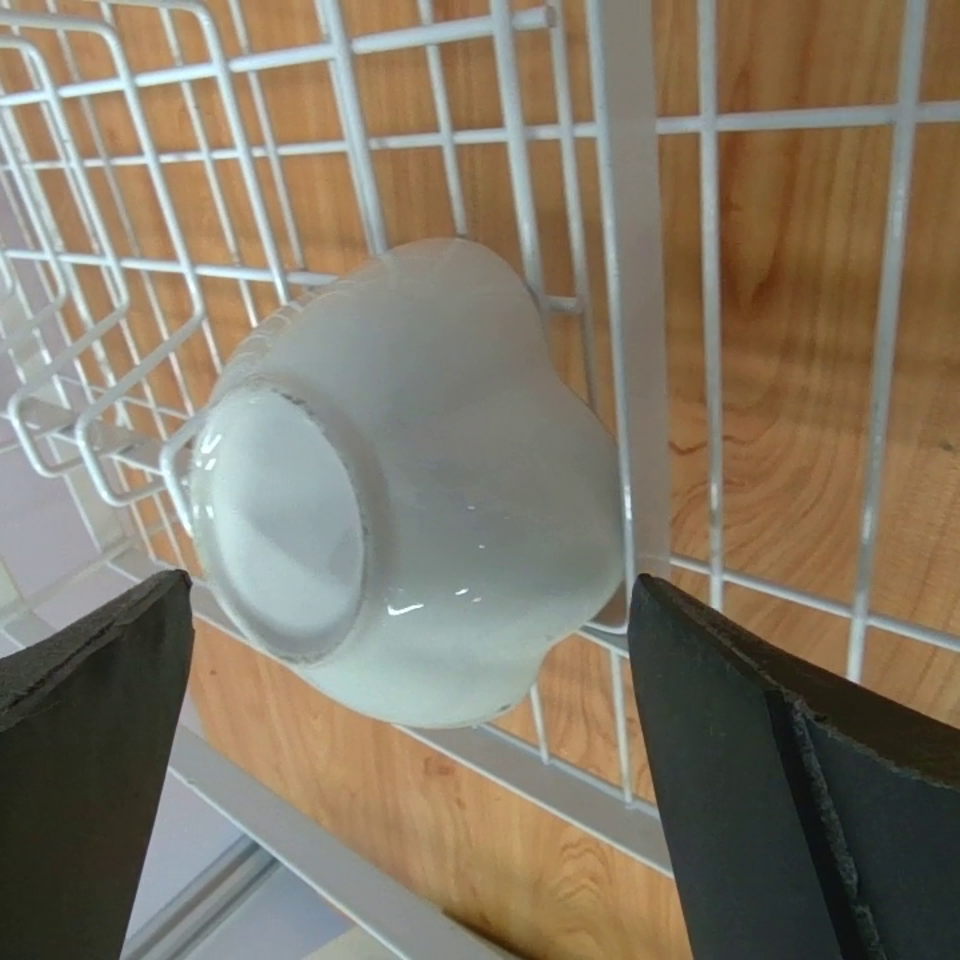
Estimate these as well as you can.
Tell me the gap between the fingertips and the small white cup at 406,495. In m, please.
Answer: 0.02 m
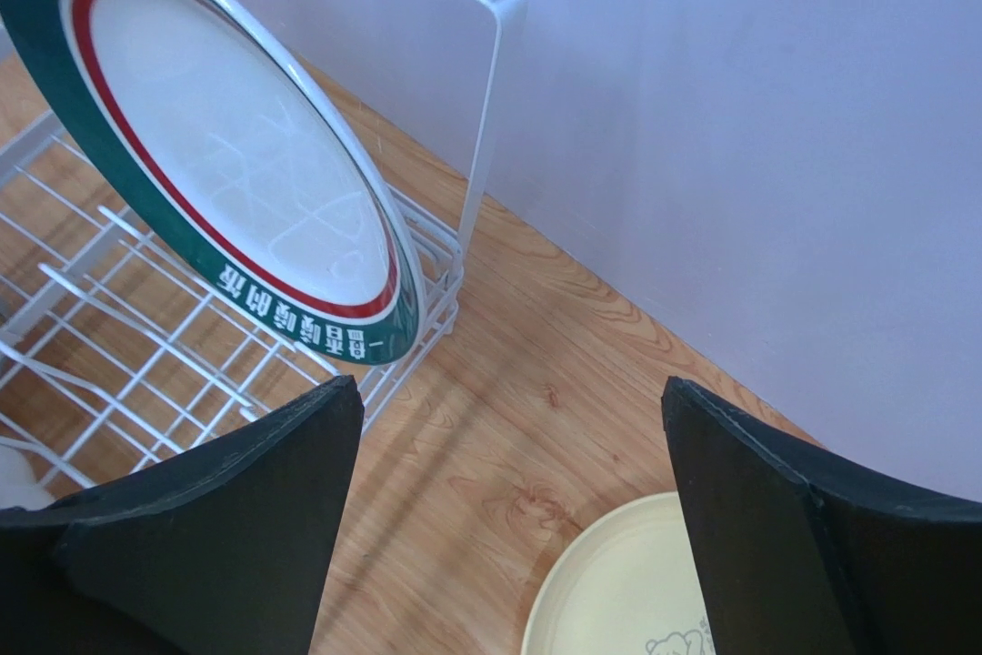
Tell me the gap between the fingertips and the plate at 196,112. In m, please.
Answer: 0.19 m
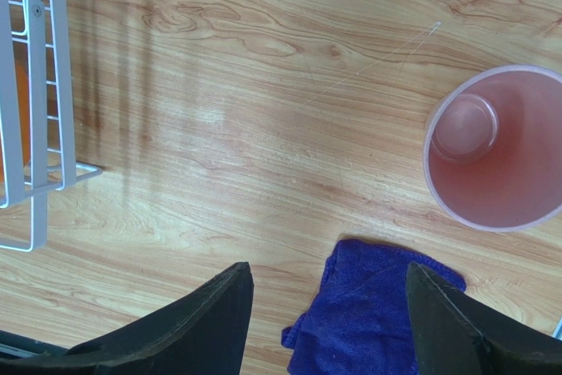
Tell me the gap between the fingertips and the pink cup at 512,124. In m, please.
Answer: 0.23 m
